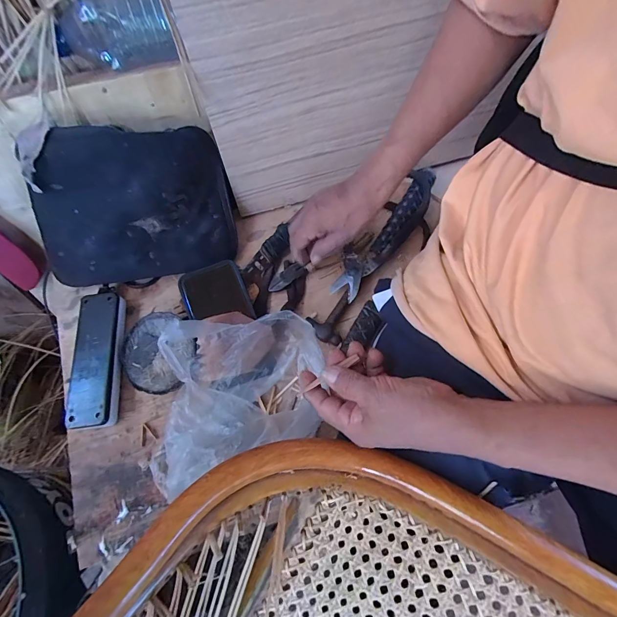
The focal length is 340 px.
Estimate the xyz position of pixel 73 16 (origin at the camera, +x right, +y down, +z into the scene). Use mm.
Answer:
(-269, -334, 389)

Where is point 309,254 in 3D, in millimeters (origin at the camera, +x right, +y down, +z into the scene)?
(2, -67, 420)

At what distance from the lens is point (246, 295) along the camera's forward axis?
456 millimetres

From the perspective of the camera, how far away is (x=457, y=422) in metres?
0.25

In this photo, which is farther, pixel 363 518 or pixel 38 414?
pixel 38 414

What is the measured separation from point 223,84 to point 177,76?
2.71 inches

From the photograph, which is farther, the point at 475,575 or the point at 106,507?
the point at 106,507

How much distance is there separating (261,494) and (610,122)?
33.6cm

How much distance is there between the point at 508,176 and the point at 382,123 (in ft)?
0.85

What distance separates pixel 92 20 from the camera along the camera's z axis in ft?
1.23

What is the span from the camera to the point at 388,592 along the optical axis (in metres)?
0.28

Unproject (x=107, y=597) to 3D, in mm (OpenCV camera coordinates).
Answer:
(-130, 187, 220)

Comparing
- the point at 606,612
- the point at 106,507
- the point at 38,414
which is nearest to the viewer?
the point at 606,612

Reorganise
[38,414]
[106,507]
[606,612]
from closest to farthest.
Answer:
[606,612] → [106,507] → [38,414]

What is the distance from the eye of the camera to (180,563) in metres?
0.26

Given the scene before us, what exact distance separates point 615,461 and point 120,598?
1.070 feet

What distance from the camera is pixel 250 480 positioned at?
0.927 feet

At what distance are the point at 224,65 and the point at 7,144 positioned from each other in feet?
0.93

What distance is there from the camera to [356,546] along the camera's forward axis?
0.29 m

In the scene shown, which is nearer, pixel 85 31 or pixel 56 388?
pixel 85 31

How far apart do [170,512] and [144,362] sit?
217 mm

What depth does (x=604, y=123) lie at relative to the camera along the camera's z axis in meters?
0.17

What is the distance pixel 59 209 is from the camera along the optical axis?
0.43m
